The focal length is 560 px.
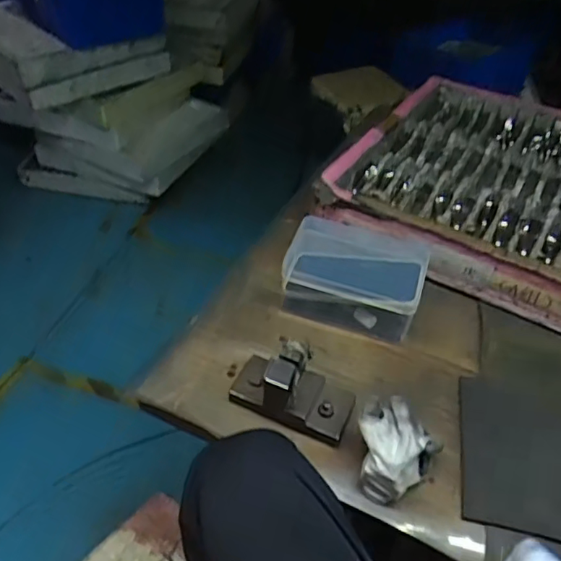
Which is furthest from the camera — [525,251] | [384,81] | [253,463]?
[384,81]

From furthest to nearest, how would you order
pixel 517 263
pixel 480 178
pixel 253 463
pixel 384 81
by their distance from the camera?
pixel 384 81 → pixel 480 178 → pixel 517 263 → pixel 253 463

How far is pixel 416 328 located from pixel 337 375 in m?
0.138

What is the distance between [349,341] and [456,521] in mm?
241

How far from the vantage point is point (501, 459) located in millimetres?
657

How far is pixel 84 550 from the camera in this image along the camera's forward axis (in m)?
1.502

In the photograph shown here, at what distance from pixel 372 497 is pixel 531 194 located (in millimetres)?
631

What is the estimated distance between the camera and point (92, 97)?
1.852m

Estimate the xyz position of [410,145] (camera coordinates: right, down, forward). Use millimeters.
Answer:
(252, -261, 1075)

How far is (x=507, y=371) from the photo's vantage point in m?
0.707

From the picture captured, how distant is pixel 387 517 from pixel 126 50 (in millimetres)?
1830

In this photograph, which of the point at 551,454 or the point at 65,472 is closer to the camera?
the point at 551,454

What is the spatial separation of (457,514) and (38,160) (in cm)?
212.8

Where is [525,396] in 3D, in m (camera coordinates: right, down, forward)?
(0.304, 0.144, 0.688)

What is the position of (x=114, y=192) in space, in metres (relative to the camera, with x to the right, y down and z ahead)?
(-0.672, -0.356, 2.252)

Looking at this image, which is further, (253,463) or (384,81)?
(384,81)

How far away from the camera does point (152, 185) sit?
215.8 centimetres

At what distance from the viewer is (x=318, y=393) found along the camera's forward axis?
0.613 m

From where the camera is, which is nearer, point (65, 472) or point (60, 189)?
point (65, 472)

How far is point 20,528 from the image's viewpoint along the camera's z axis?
144.5 centimetres

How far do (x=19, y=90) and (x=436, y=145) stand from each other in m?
1.370

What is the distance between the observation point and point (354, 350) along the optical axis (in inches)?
27.68

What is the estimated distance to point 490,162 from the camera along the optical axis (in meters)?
1.038
